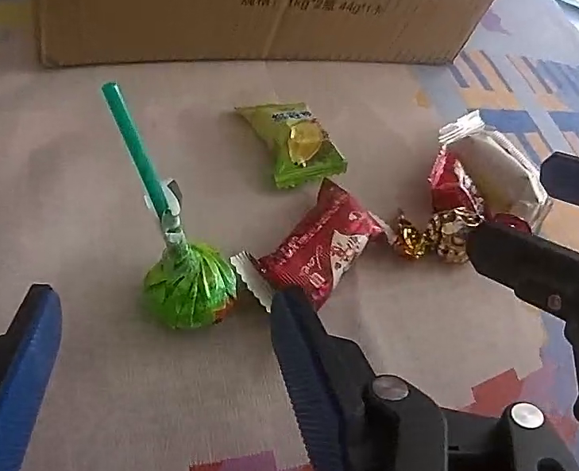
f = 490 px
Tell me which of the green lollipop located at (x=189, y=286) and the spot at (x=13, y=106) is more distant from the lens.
spot at (x=13, y=106)

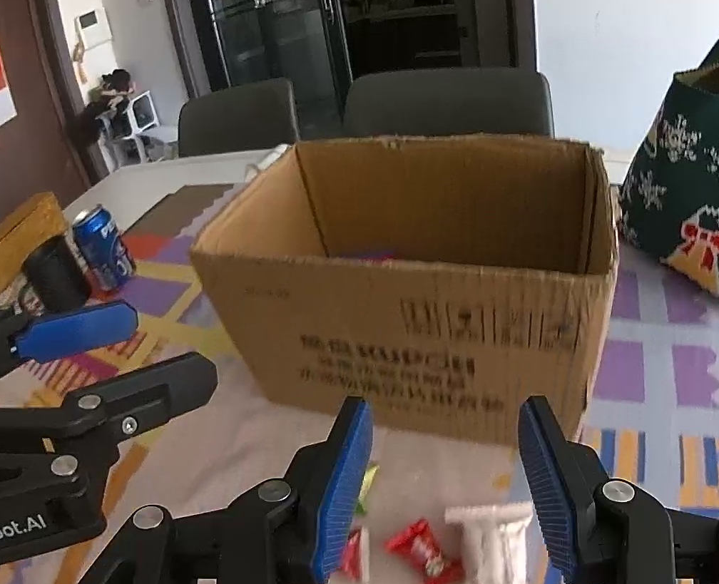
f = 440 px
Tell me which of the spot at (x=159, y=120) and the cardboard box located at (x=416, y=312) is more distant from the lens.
spot at (x=159, y=120)

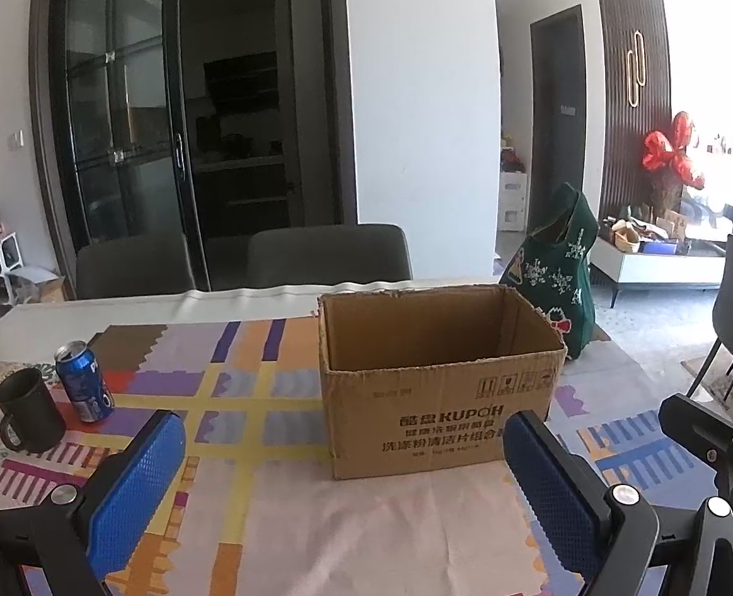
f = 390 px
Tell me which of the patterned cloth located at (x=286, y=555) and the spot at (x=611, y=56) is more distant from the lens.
spot at (x=611, y=56)

